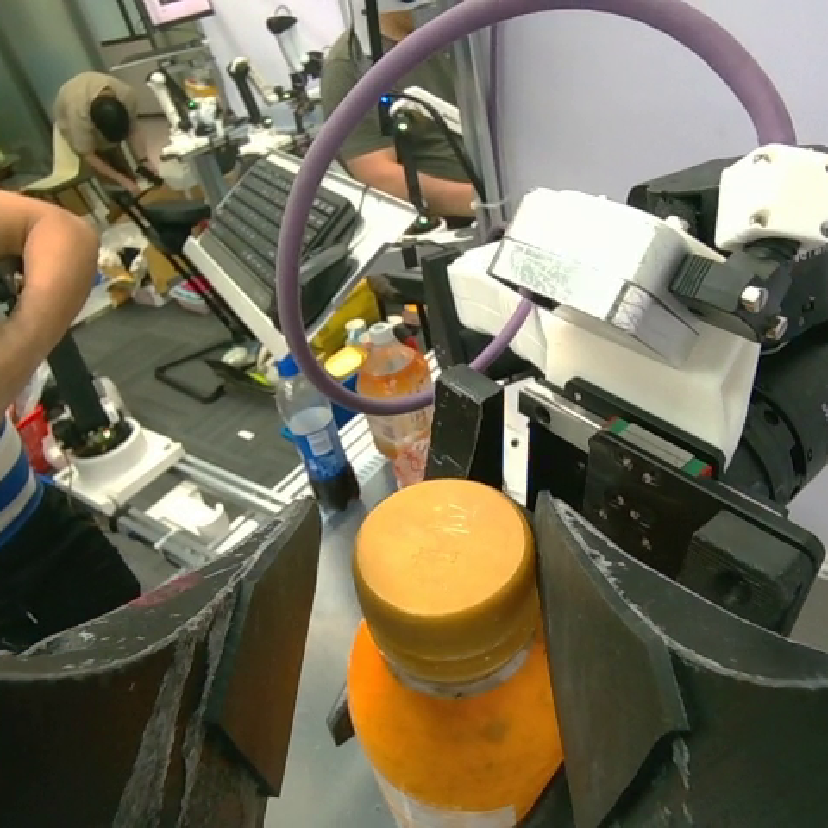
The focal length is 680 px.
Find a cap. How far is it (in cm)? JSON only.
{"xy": [445, 552], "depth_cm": 14.4}
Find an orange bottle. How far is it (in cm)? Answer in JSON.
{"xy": [449, 680], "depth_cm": 14.3}
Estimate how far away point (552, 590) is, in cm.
11.8
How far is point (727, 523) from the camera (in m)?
0.148
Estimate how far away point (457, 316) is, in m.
0.505
